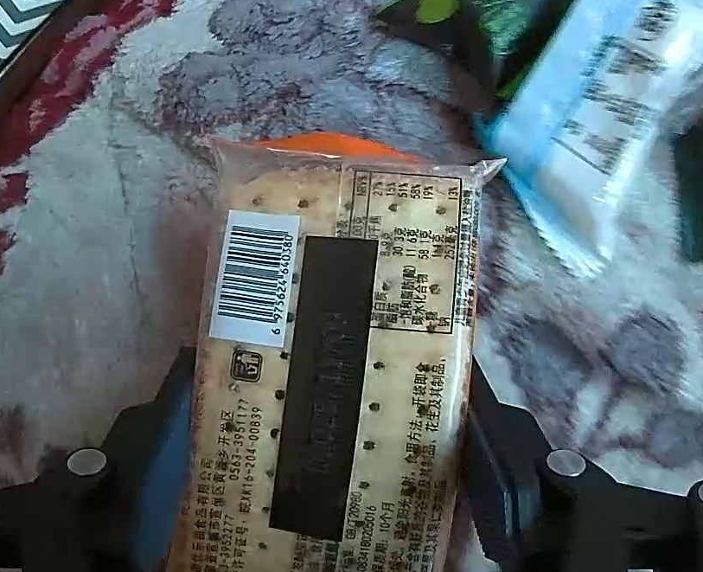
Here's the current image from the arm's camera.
Tell me if the spot at pixel 93,163 is nearer to the camera than 0.08 m. (yes/no) -> No
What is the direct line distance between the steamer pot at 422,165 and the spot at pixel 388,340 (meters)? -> No steamer pot in view
distance camera the spot at pixel 162,484
[meters] -> 0.08 m
